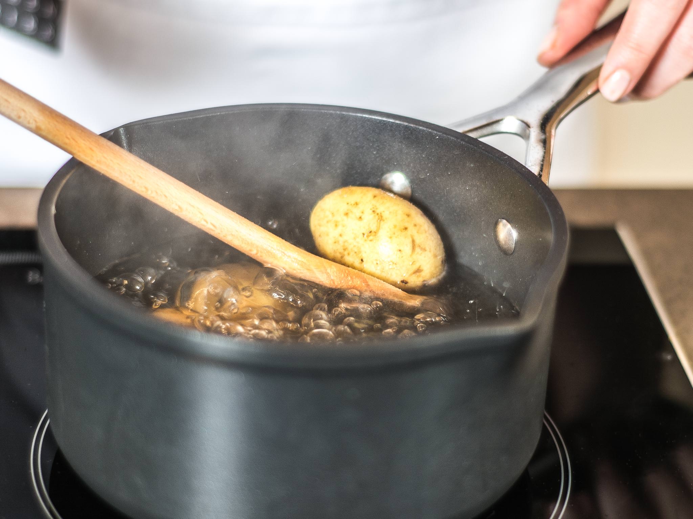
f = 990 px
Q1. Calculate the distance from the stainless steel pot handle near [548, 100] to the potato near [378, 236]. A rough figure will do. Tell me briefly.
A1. Straight line: 97 millimetres.

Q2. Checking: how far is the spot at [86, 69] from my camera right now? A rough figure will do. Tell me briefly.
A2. About 558 millimetres.

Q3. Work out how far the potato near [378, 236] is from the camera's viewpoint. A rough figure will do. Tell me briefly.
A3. 442 millimetres.

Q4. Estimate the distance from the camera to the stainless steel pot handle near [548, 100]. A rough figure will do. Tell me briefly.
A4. Estimated at 443 millimetres.

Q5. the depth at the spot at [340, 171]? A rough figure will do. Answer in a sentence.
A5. The camera is 464 millimetres from the spot at [340, 171].

